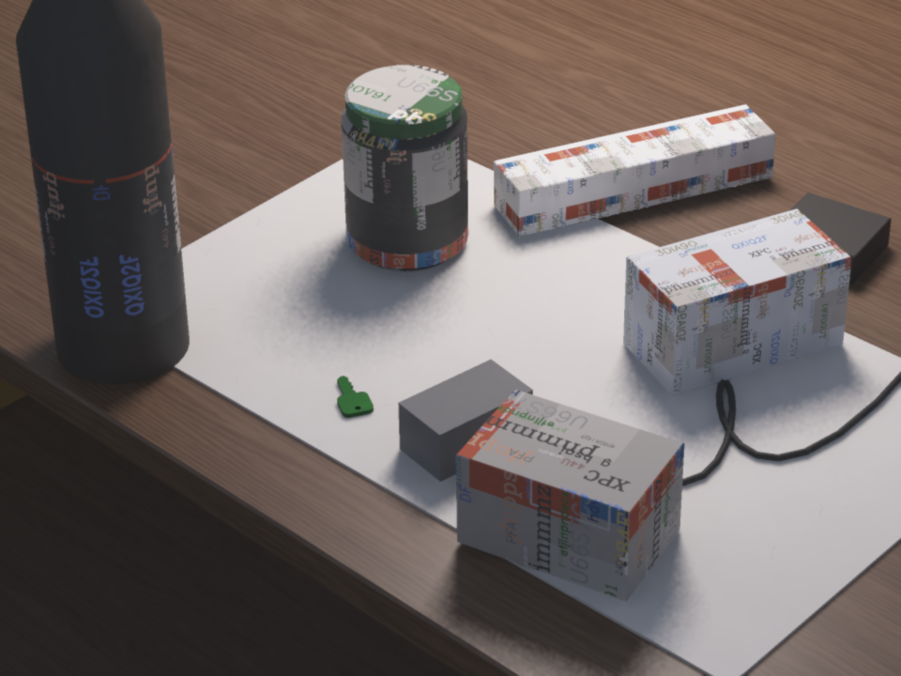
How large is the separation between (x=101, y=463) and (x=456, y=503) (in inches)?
61.59

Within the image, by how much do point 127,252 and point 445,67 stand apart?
18.63 inches

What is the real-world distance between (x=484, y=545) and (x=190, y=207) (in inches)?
17.36

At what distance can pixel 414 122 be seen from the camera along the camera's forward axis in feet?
5.27

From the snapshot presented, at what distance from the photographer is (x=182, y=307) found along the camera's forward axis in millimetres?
1581

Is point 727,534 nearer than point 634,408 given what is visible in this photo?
Yes

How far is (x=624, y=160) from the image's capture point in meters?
1.72

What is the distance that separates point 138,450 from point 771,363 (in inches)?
16.24

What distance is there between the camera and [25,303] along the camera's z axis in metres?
1.65

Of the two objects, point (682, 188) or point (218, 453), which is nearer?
point (218, 453)

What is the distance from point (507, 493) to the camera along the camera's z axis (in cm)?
139.7

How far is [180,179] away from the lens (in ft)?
5.85

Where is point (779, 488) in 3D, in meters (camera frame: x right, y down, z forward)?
(0.200, 0.092, 1.478)

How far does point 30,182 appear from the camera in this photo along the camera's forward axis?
178.3cm

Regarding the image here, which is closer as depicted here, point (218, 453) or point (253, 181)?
point (218, 453)

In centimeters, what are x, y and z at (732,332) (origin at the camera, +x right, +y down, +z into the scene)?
(18.0, -0.3, 154.8)

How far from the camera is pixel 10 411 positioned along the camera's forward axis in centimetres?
301.4
